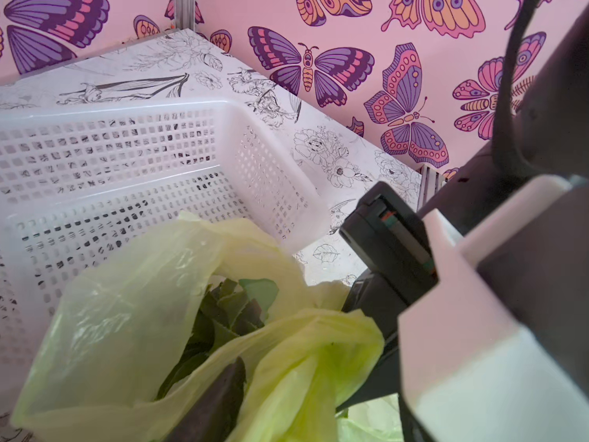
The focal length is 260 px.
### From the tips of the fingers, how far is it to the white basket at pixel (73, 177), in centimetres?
40 centimetres

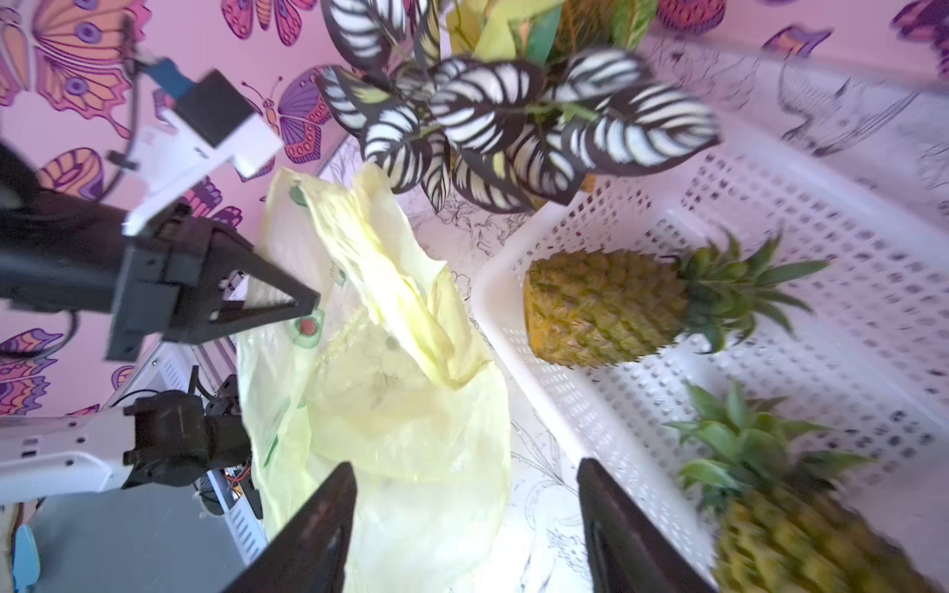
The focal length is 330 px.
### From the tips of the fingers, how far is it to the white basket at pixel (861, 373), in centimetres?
37 centimetres

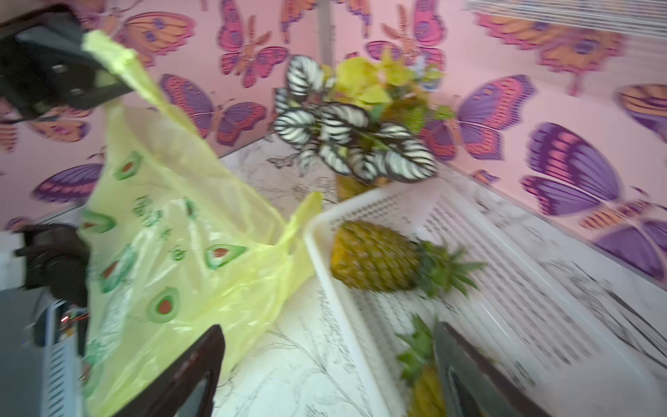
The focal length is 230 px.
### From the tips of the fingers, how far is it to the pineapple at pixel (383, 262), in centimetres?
25 centimetres

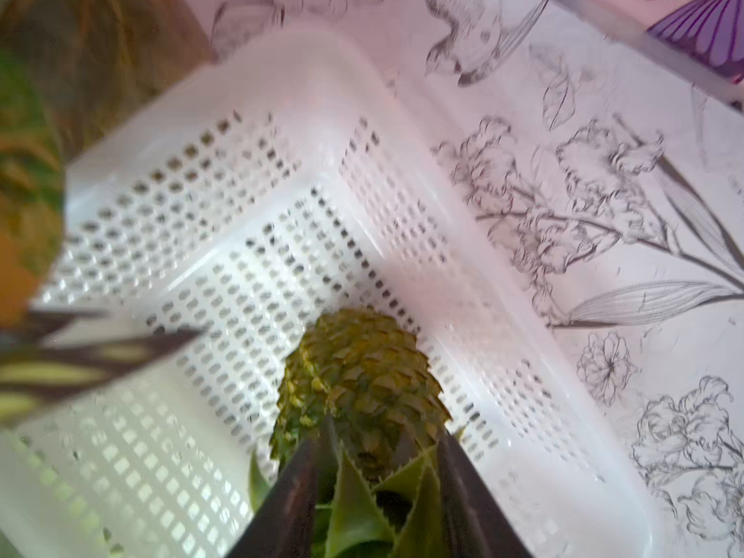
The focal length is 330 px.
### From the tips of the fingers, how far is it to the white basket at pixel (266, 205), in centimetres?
20 centimetres

